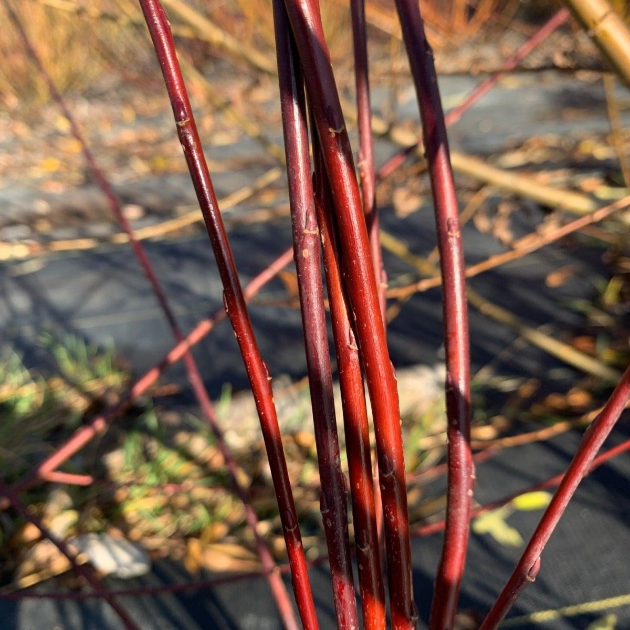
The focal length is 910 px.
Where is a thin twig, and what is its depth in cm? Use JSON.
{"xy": [144, 381], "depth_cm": 52.5}
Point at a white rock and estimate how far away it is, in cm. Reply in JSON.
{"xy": [113, 555], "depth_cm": 75.7}
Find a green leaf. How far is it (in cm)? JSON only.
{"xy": [497, 528], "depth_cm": 72.5}
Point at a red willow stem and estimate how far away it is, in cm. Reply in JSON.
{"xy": [312, 322], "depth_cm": 35.9}
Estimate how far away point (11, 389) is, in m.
1.01
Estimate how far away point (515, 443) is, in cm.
82.8
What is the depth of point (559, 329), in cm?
99.9
